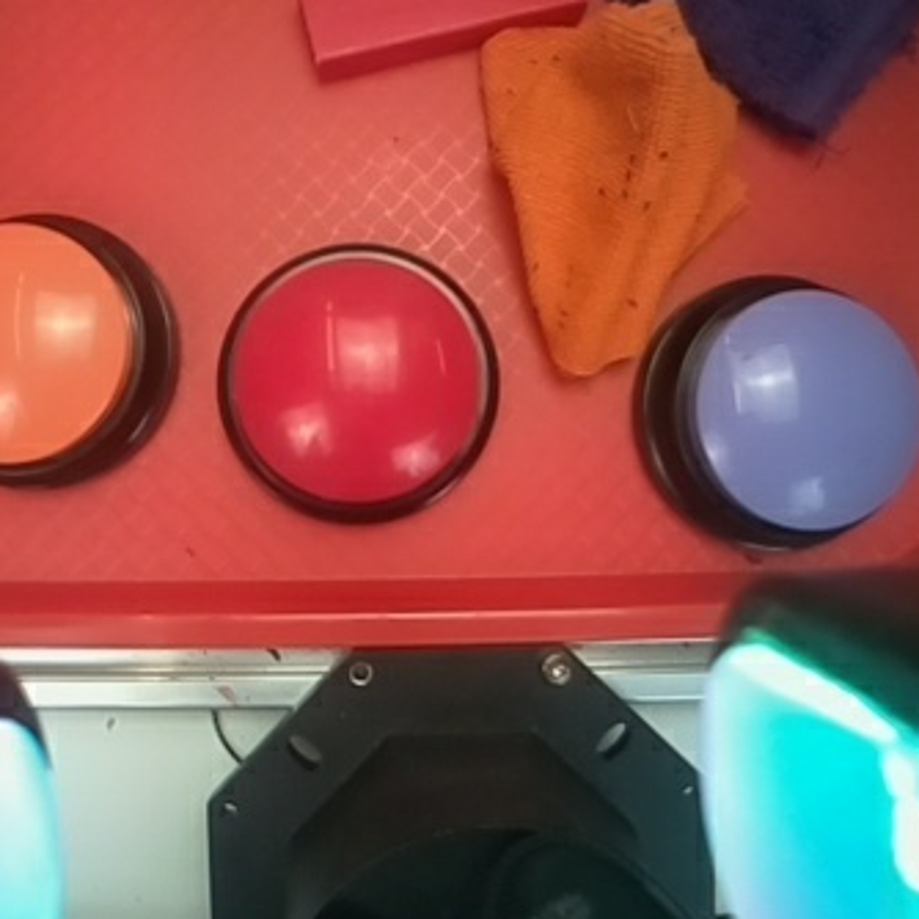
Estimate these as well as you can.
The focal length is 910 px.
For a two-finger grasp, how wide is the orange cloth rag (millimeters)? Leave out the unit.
68
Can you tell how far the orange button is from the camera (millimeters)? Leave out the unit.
263
